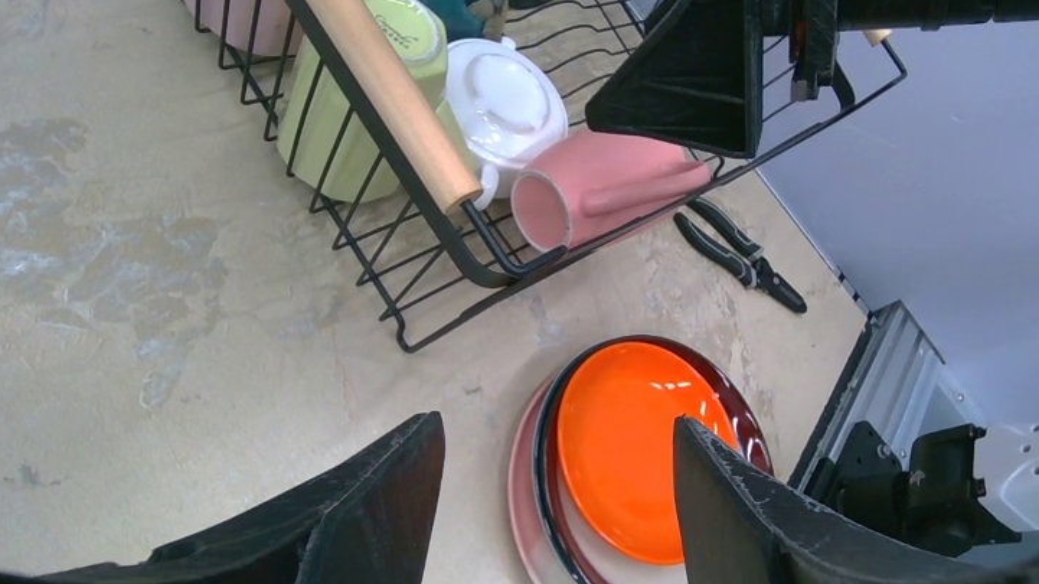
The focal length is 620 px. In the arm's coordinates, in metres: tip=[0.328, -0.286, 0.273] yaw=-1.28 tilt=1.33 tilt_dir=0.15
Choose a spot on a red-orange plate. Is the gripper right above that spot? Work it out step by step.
Red-orange plate: at (636, 385)
Where the gripper would land: (340, 536)
Gap right in the image ≈ 0.177 m
Gap up in the image ≈ 0.111 m
Image right, in the arm's axes = (cos(yaw), sin(yaw)) = (cos(-1.28), sin(-1.28)) = (0.287, -0.958)
Image up, in the arm's axes = (-sin(yaw), cos(yaw)) = (0.958, 0.287)
Move = gap right × image right + gap up × image up = 0.177 × (0.287, -0.958) + 0.111 × (0.958, 0.287) = (0.157, -0.138) m
Goal = tip + move = (0.328, -0.286) + (0.157, -0.138) = (0.485, -0.424) m
Length of the move = √(0.157² + (-0.138)²) = 0.209 m
Lined up (within 0.02 m)? 0.209 ≥ 0.02, so no
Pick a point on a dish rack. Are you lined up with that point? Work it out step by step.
Dish rack: at (402, 247)
Where the gripper would land: (340, 536)
Gap right in the image ≈ 0.008 m
Gap up in the image ≈ 0.191 m
Image right, in the arm's axes = (cos(yaw), sin(yaw)) = (cos(-1.28), sin(-1.28)) = (0.287, -0.958)
Image up, in the arm's axes = (-sin(yaw), cos(yaw)) = (0.958, 0.287)
Move = gap right × image right + gap up × image up = 0.008 × (0.287, -0.958) + 0.191 × (0.958, 0.287) = (0.185, 0.047) m
Goal = tip + move = (0.328, -0.286) + (0.185, 0.047) = (0.513, -0.239) m
Length of the move = √(0.185² + 0.047²) = 0.191 m
Lined up (within 0.02 m)? 0.191 ≥ 0.02, so no
